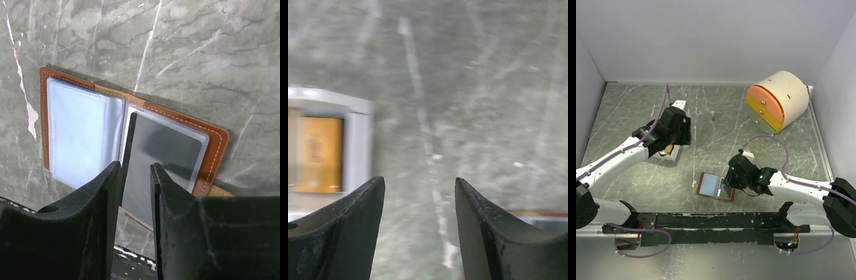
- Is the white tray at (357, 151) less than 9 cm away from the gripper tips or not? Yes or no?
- no
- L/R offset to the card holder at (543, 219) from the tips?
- Approximately 15.5 cm to the right.
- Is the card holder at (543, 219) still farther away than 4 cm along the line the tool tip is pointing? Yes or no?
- yes
